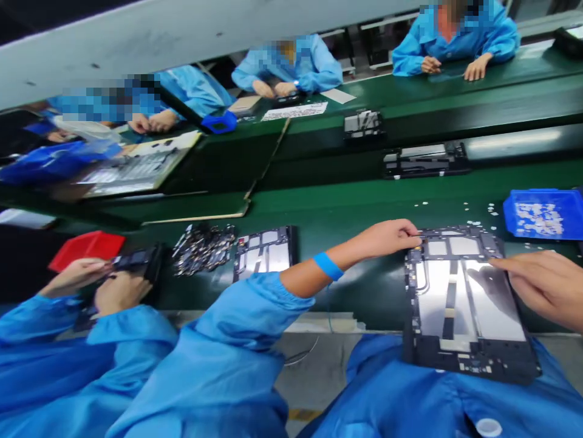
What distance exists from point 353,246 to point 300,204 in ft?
1.231

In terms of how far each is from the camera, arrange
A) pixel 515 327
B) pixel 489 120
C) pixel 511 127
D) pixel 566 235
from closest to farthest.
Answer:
pixel 515 327, pixel 566 235, pixel 511 127, pixel 489 120

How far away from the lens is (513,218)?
25.6 cm

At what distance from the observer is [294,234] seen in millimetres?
579

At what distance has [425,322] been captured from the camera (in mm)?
231

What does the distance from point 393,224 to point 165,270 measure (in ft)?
2.376

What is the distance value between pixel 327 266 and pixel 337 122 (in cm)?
79.1

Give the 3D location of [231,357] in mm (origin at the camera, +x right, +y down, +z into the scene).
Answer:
(-57, 191, 246)

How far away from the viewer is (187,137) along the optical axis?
1.311 m

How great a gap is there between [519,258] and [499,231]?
10.06 inches

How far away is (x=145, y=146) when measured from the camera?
4.754 feet

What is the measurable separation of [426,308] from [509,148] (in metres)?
0.615

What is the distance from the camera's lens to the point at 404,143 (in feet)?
1.775

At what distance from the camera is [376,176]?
54.0cm

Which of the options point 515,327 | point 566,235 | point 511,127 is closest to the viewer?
point 515,327

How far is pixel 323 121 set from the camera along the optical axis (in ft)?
2.746

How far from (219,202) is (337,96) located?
31.74 inches

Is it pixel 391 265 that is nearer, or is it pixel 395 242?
pixel 395 242

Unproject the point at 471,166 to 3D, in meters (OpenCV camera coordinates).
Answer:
(0.473, -0.197, 0.394)

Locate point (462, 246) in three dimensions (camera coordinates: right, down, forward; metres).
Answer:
(0.380, 0.089, 0.341)

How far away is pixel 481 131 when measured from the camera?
1.366 feet

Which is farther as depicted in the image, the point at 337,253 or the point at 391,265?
the point at 391,265
